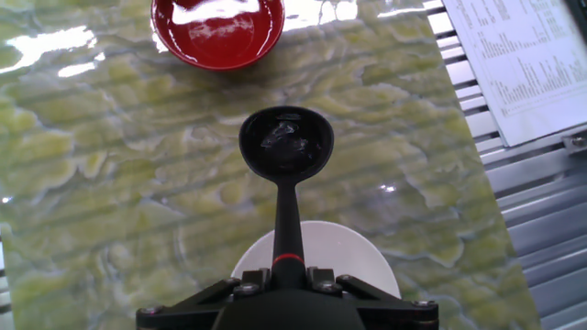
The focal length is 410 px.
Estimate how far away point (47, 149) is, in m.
0.51
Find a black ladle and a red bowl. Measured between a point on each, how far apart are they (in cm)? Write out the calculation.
Black ladle: at (286, 137), depth ~ 29.5 cm
Red bowl: at (218, 33), depth ~ 55.3 cm
Gap in the image plane ~ 18.1 cm
Depth gap = 55.3 - 29.5 = 25.8 cm
Straight-line distance = sqrt(gap in the image plane**2 + depth gap**2) = sqrt(18.1**2 + 25.8**2) = 31.5 cm
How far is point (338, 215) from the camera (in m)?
0.53
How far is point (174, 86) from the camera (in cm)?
54.1
